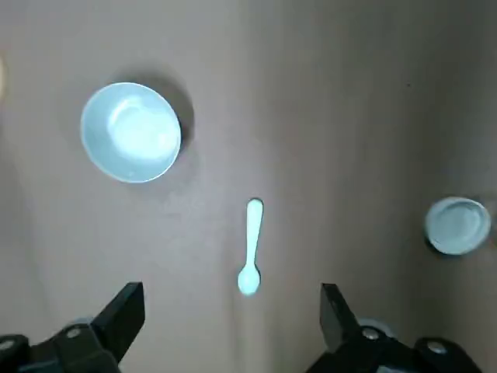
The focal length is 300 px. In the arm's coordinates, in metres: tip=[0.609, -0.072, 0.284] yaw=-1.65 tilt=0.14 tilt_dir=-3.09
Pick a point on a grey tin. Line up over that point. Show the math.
Grey tin: pixel (457, 225)
Going straight down, the gripper lands at: (243, 175)
Offset right in the image ≈ 0.312 m
Offset up in the image ≈ -0.078 m
Image right, in the arm's axes = (cos(yaw), sin(yaw)) = (cos(-1.65), sin(-1.65)) = (-0.079, -0.997)
Image up, in the arm's axes = (-sin(yaw), cos(yaw)) = (0.997, -0.079)
Move = offset right · image right + offset up · image up = 0.312 · (-0.079, -0.997) + (-0.078) · (0.997, -0.079) = (-0.102, -0.305) m
Goal = tip + move = (0.609, -0.072) + (-0.102, -0.305) = (0.507, -0.377) m
Distance to move = √((-0.102)² + (-0.305)²) = 0.322 m
Already lined up (within 0.02 m)? 0.322 ≥ 0.02, so no
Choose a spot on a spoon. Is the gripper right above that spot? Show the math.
Spoon: pixel (250, 247)
Going straight down, the gripper lands at: (243, 175)
Offset right in the image ≈ 0.009 m
Offset up in the image ≈ -0.110 m
Image right, in the arm's axes = (cos(yaw), sin(yaw)) = (cos(-1.65), sin(-1.65)) = (-0.079, -0.997)
Image up, in the arm's axes = (-sin(yaw), cos(yaw)) = (0.997, -0.079)
Move = offset right · image right + offset up · image up = 0.009 · (-0.079, -0.997) + (-0.110) · (0.997, -0.079) = (-0.110, 0.000) m
Goal = tip + move = (0.609, -0.072) + (-0.110, 0.000) = (0.499, -0.072) m
Distance to move = √((-0.110)² + 0.000²) = 0.110 m
Lined up (within 0.02 m)? 0.110 ≥ 0.02, so no
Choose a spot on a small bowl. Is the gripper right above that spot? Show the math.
Small bowl: pixel (130, 132)
Going straight down, the gripper lands at: (243, 175)
Offset right in the image ≈ -0.149 m
Offset up in the image ≈ 0.061 m
Image right, in the arm's axes = (cos(yaw), sin(yaw)) = (cos(-1.65), sin(-1.65)) = (-0.079, -0.997)
Image up, in the arm's axes = (-sin(yaw), cos(yaw)) = (0.997, -0.079)
Move = offset right · image right + offset up · image up = -0.149 · (-0.079, -0.997) + 0.061 · (0.997, -0.079) = (0.073, 0.144) m
Goal = tip + move = (0.609, -0.072) + (0.073, 0.144) = (0.682, 0.072) m
Distance to move = √(0.073² + 0.144²) = 0.161 m
Lined up (within 0.02 m)? 0.161 ≥ 0.02, so no
